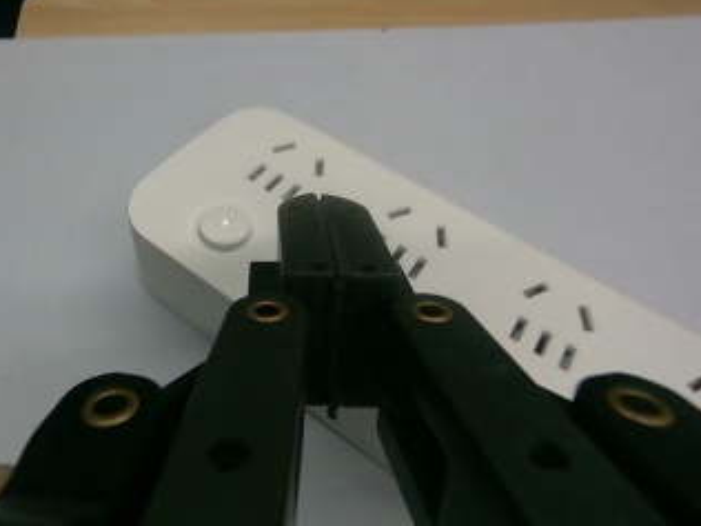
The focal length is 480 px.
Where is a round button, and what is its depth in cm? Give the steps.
Position in the image: (222, 220)
Endpoints: (198, 227), (251, 227)
Span in the image = 251 - 198 = 53 px
Physical span ≈ 1.4 cm
Depth = focal length * physical span / span in the image = 480 * 1.4 / 53 = 12.7 cm
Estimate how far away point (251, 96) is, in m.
0.213
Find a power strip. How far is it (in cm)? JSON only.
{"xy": [566, 325], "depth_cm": 12.0}
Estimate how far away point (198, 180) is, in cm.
14.0
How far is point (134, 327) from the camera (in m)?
0.146
